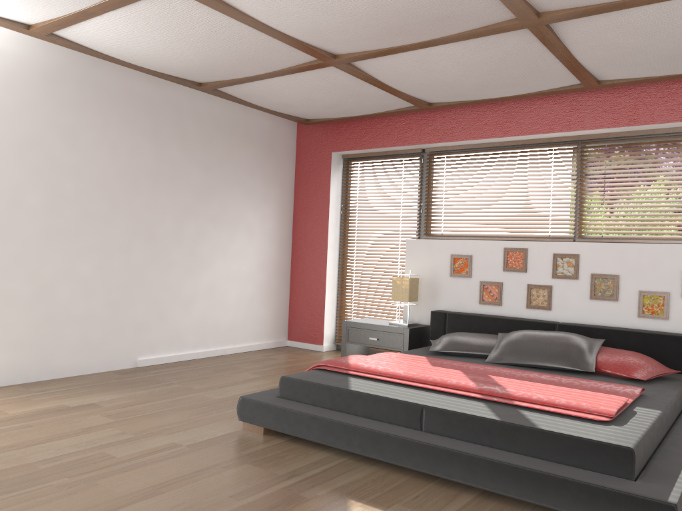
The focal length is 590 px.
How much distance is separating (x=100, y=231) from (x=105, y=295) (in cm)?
51

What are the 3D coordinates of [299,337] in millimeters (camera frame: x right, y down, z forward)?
(-452, 892, 6406)

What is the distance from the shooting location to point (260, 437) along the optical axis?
3213 mm

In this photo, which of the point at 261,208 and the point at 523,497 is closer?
the point at 523,497

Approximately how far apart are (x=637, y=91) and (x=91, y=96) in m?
4.19

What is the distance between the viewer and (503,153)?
530cm

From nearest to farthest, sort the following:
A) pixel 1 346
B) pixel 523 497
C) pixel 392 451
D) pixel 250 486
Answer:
pixel 523 497 → pixel 250 486 → pixel 392 451 → pixel 1 346

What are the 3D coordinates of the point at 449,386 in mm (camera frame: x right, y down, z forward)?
(576, 692, 3123)

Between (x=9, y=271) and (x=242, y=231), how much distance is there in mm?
2255

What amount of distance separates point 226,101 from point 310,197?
135 cm

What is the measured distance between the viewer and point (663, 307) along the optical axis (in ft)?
14.0

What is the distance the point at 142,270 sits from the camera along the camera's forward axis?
16.3 feet

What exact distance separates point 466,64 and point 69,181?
301 centimetres

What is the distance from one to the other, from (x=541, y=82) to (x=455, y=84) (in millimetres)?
635

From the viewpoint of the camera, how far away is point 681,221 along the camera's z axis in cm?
451

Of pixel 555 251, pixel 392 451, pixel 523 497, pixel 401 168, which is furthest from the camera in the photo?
pixel 401 168

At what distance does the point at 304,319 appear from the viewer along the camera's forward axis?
6376 millimetres

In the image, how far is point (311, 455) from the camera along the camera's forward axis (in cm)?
296

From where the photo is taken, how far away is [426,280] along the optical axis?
540 cm

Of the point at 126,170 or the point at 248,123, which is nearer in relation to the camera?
the point at 126,170

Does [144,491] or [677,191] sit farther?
[677,191]

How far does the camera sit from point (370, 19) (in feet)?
10.7

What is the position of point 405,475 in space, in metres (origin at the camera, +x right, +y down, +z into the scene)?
(0.30, 1.02, 2.74)
